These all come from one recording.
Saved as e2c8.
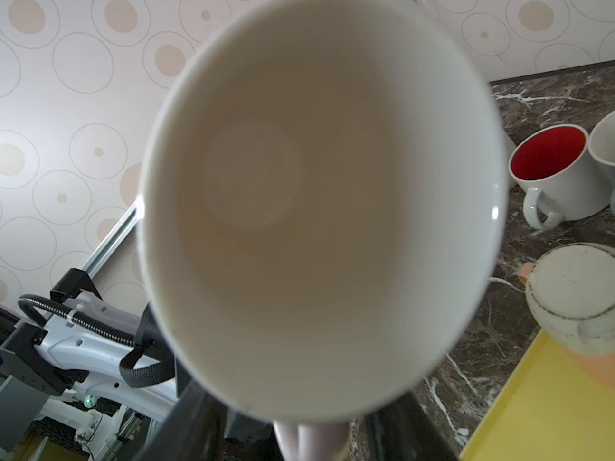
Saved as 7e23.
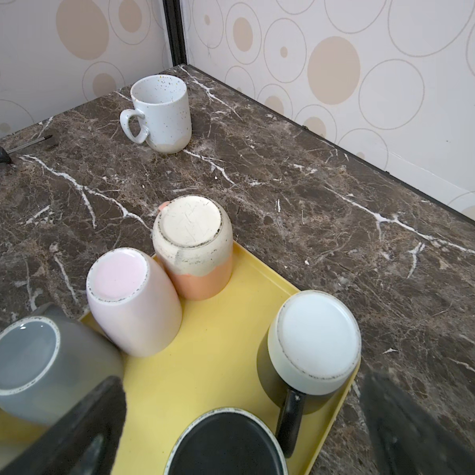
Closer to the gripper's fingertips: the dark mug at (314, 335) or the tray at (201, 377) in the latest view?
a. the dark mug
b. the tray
a
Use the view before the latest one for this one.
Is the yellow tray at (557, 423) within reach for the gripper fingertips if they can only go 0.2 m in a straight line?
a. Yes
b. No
b
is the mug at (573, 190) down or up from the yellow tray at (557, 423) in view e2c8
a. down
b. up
b
